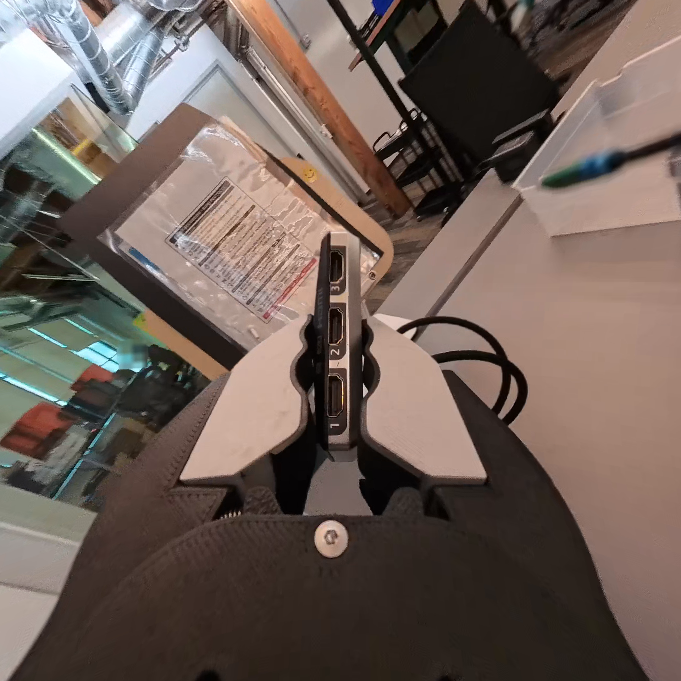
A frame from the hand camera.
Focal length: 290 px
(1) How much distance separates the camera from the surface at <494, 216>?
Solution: 55.7 centimeters.
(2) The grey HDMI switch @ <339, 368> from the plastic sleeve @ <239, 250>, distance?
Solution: 36.8 centimeters.
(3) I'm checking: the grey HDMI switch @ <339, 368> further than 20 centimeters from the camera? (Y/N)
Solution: N.
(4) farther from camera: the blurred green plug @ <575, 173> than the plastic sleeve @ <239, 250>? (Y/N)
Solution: N.
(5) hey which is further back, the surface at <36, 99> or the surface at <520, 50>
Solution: The surface at <36, 99>.
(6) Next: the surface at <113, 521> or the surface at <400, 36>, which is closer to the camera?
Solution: The surface at <113, 521>.
